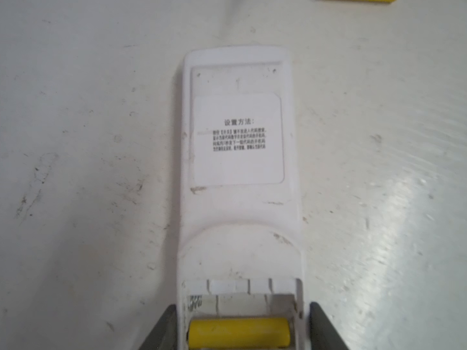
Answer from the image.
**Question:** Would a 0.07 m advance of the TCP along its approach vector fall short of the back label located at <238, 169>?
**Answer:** no

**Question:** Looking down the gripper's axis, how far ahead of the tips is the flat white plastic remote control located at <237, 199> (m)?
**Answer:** 0.027 m

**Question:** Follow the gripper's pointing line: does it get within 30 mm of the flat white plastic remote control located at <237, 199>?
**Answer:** no

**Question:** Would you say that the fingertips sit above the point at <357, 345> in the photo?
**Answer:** yes

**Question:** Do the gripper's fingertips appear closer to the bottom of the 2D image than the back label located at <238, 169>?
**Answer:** yes

